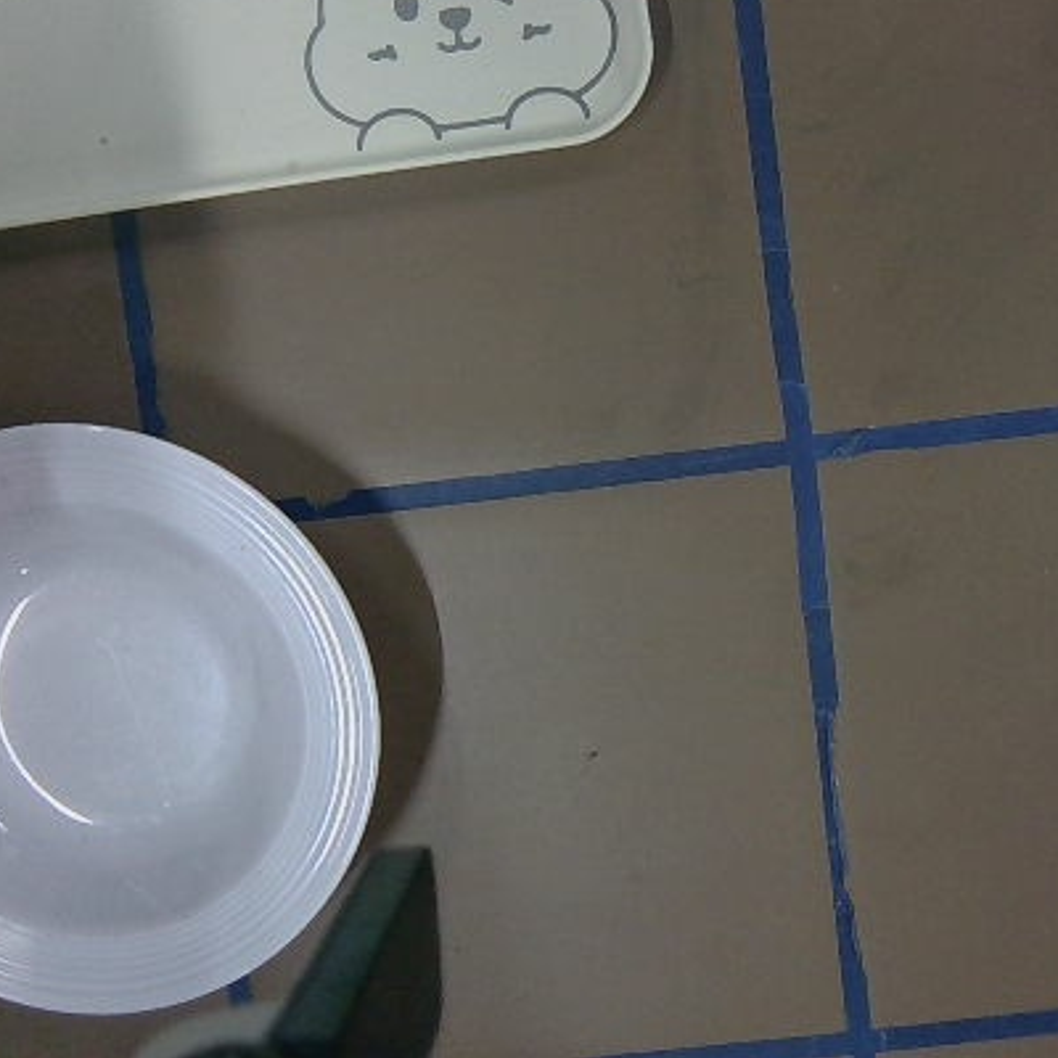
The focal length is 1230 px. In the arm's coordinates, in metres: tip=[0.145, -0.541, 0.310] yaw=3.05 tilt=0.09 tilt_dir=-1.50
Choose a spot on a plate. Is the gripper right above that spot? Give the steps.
Plate: pixel (120, 696)
Spot straight below the gripper: (758, 555)
Gap right in the image ≈ -0.250 m
Gap up in the image ≈ -0.050 m
Image right, in the arm's axes = (cos(yaw), sin(yaw)) = (cos(3.05), sin(3.05)) = (-0.996, 0.091)
Image up, in the arm's axes = (-sin(yaw), cos(yaw)) = (-0.091, -0.996)
Move = gap right × image right + gap up × image up = -0.250 × (-0.996, 0.091) + (-0.050) × (-0.091, -0.996) = (0.254, 0.027) m
New position = tip + move = (0.145, -0.541) + (0.254, 0.027) = (0.399, -0.514) m
Length of the move = √(0.254² + 0.027²) = 0.255 m
Lined up (within 0.02 m)? 0.255 ≥ 0.02, so no
